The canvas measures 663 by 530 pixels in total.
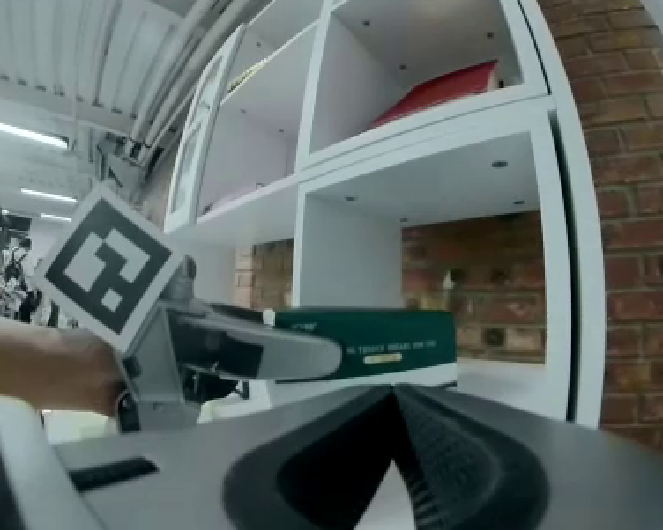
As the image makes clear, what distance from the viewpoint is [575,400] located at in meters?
0.12

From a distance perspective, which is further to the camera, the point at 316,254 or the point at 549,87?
the point at 316,254

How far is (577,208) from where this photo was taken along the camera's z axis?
125 mm

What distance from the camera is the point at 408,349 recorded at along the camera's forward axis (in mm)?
198

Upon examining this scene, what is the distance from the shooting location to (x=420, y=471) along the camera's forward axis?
8.1 cm

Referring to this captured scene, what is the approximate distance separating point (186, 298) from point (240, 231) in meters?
0.56

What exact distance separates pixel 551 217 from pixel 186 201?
2.436ft

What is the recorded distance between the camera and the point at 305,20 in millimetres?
631

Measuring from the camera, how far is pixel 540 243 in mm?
368

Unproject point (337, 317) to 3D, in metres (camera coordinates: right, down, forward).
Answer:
(0.004, 0.037, 0.186)

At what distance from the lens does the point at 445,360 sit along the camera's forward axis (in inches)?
8.15

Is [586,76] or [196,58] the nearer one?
[586,76]

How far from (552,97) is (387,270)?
344mm

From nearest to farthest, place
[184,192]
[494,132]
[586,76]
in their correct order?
[494,132]
[586,76]
[184,192]

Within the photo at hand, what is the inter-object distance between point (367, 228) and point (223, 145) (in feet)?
1.65

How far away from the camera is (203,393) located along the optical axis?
18.1 centimetres

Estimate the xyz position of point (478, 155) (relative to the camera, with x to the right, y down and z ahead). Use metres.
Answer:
(0.124, -0.096, 0.195)

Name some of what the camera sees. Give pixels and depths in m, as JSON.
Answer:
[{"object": "pack", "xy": [385, 331], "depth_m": 0.194}]
